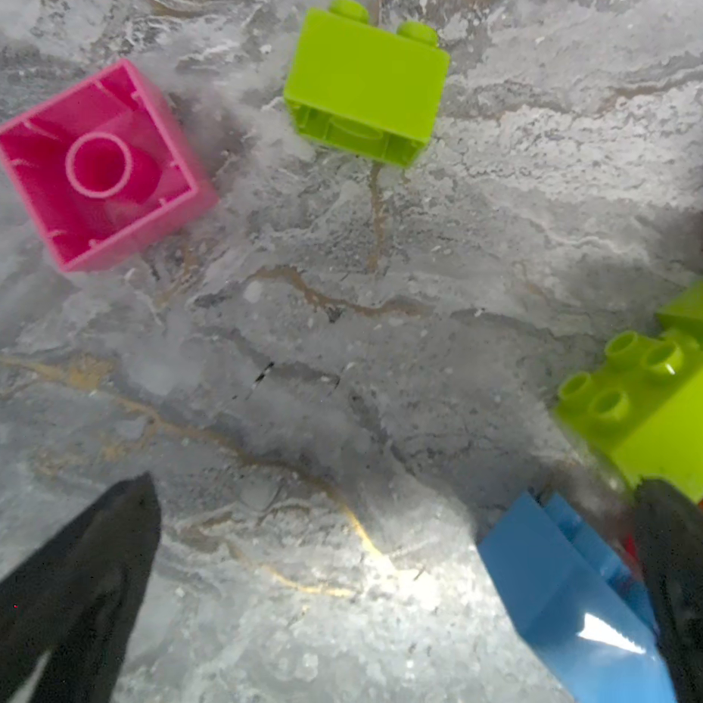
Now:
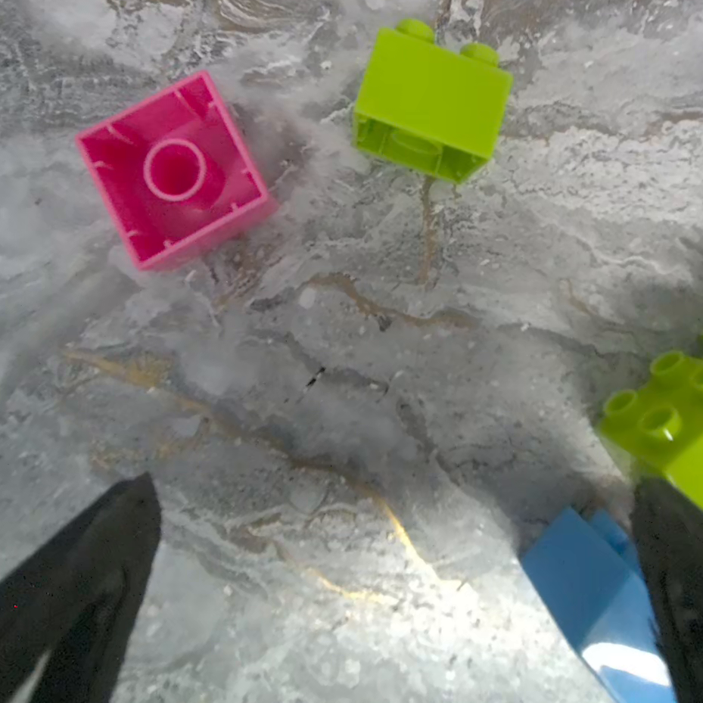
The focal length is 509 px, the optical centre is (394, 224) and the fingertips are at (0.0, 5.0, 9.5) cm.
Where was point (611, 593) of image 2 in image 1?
[562, 575]
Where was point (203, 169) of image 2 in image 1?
[129, 164]
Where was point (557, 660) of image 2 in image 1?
[516, 643]
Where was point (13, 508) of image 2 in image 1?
out of view
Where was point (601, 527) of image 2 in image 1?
[555, 511]
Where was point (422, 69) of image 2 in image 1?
[355, 51]
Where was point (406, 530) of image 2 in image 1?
[361, 522]
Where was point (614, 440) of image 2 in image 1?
[569, 423]
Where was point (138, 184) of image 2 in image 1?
[62, 181]
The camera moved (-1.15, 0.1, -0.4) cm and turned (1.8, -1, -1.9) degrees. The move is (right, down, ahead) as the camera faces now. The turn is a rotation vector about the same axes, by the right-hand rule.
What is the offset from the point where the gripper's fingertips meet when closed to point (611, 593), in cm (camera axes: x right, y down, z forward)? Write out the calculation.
Same point in image 1: (562, 575)
Lens distortion: small
Corrected for the turn = (562, 575) rotated by (-1.8, 1, 1.9) degrees = (564, 607)
Parallax in x = 564 − 611 = -47 px
Pixels from centre = 564 − 394 = 170 px
Depth = (focal length × move right − pixels from centre × move ahead) / parallax = (509 × (-1.15) − 170 × (-0.4)) / (-47) = (-585.35 − (-68)) / (-47) = -517.35 / (-47) = 11.0 cm
Right of the camera ≈ 4.7 cm
Down from the camera ≈ 7.5 cm
From the fingertips = (right, down, depth) − fingertips = (4.7, 7.5, 11.0) − (0.0, 5.0, 9.5) = (4.7, 2.5, 1.5) cm
Between the fingers? no
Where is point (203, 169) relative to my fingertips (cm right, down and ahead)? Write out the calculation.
Same point in image 1: (129, 164)
Lens distortion: small
Corrected for the turn = (129, 164) rotated by (-1.8, 1, 1.9) degrees = (143, 172)
Parallax in x = 143 − 203 = -60 px
Pixels from centre = 143 − 394 = -251 px
Depth = (focal length × move right − pixels from centre × move ahead) / parallax = (509 × (-1.15) − (-251) × (-0.4)) / (-60) = (-585.35 − 100.4) / (-60) = -685.75 / (-60) = 11.4 cm
Right of the camera = (x − centre x) × depth / focal length = (203 − 394) × 11.4 / 509 = -4.3 cm
Down from the camera = (y − centre y) × depth / focal length = (169 − 224) × 11.4 / 509 = -1.2 cm
From the fingertips = (right, down, depth) − fingertips = (-4.3, -1.2, 11.4) − (0.0, 5.0, 9.5) = (-4.3, -6.2, 1.9) cm
Between the fingers? no
